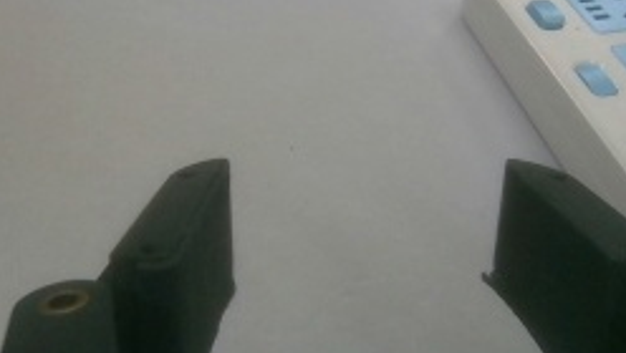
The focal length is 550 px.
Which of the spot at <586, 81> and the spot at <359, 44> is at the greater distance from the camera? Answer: Between the spot at <586, 81> and the spot at <359, 44>, the greater distance from the camera belongs to the spot at <359, 44>.
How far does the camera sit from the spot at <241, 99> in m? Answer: From the lens, the spot at <241, 99> is about 0.241 metres away.
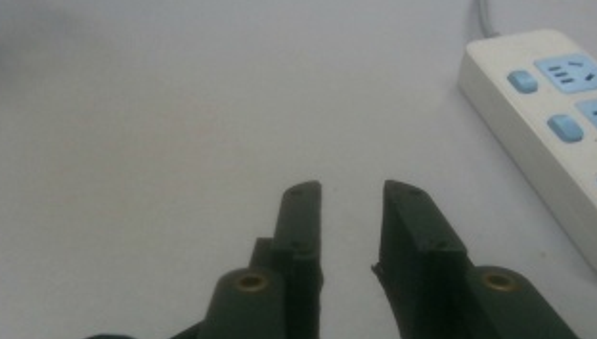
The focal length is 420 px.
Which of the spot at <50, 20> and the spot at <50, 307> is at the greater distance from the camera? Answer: Between the spot at <50, 20> and the spot at <50, 307>, the greater distance from the camera belongs to the spot at <50, 20>.
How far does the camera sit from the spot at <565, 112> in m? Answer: From the lens, the spot at <565, 112> is about 0.220 metres away.
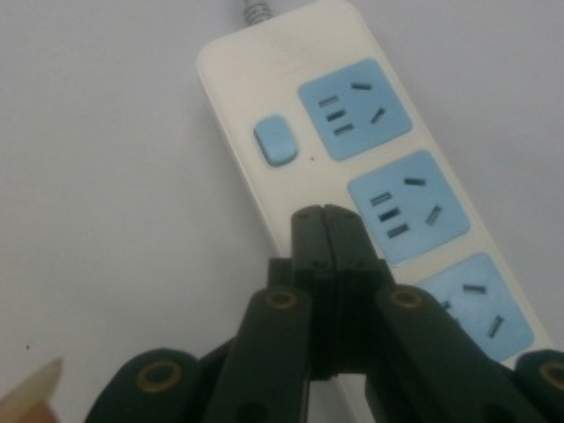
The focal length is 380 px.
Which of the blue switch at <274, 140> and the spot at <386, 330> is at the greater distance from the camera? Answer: Between the blue switch at <274, 140> and the spot at <386, 330>, the greater distance from the camera belongs to the blue switch at <274, 140>.
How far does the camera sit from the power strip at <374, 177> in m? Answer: From the lens, the power strip at <374, 177> is about 0.137 metres away.
